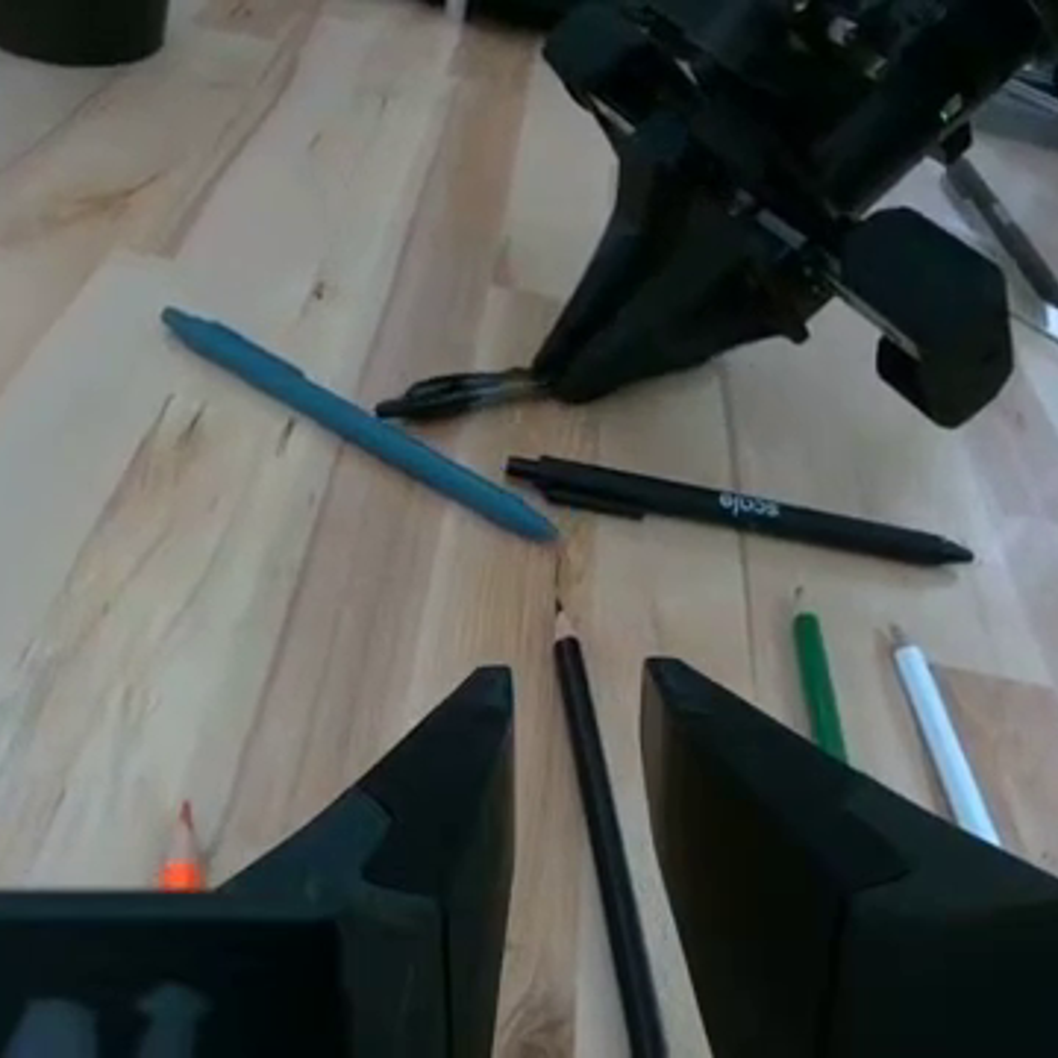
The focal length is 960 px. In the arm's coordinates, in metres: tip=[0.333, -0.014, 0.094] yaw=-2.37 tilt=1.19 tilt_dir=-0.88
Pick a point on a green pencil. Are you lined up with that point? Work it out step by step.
Green pencil: at (812, 659)
Going straight down, the gripper lands at: (438, 1032)
Error right in the image ≈ 0.095 m
Error up in the image ≈ 0.096 m
Image right, in the arm's axes = (cos(yaw), sin(yaw)) = (cos(-2.37), sin(-2.37)) = (-0.717, -0.697)
Image up, in the arm's axes = (-sin(yaw), cos(yaw)) = (0.697, -0.717)
Move = error right × image right + error up × image up = 0.095 × (-0.717, -0.697) + 0.096 × (0.697, -0.717) = (-0.001, -0.135) m
New position = tip + move = (0.333, -0.014) + (-0.001, -0.135) = (0.332, -0.149) m
Length of the move = √((-0.001)² + (-0.135)²) = 0.135 m
Lined up (within 0.02 m)? 0.135 ≥ 0.02, so no
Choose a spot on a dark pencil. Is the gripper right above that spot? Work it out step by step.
Dark pencil: at (571, 665)
Going straight down, the gripper lands at: (438, 1032)
Error right in the image ≈ 0.029 m
Error up in the image ≈ 0.085 m
Image right, in the arm's axes = (cos(yaw), sin(yaw)) = (cos(-2.37), sin(-2.37)) = (-0.717, -0.697)
Image up, in the arm's axes = (-sin(yaw), cos(yaw)) = (0.697, -0.717)
Move = error right × image right + error up × image up = 0.029 × (-0.717, -0.697) + 0.085 × (0.697, -0.717) = (0.038, -0.081) m
New position = tip + move = (0.333, -0.014) + (0.038, -0.081) = (0.371, -0.095) m
Length of the move = √(0.038² + (-0.081)²) = 0.089 m
Lined up (within 0.02 m)? 0.089 ≥ 0.02, so no
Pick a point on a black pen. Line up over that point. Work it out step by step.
Black pen: at (583, 486)
Going straight down, the gripper lands at: (438, 1032)
Error right in the image ≈ 0.035 m
Error up in the image ≈ 0.150 m
Image right, in the arm's axes = (cos(yaw), sin(yaw)) = (cos(-2.37), sin(-2.37)) = (-0.717, -0.697)
Image up, in the arm's axes = (-sin(yaw), cos(yaw)) = (0.697, -0.717)
Move = error right × image right + error up × image up = 0.035 × (-0.717, -0.697) + 0.150 × (0.697, -0.717) = (0.079, -0.132) m
New position = tip + move = (0.333, -0.014) + (0.079, -0.132) = (0.412, -0.146) m
Length of the move = √(0.079² + (-0.132)²) = 0.154 m
Lined up before moving (within 0.02 m)? 0.154 ≥ 0.02, so no
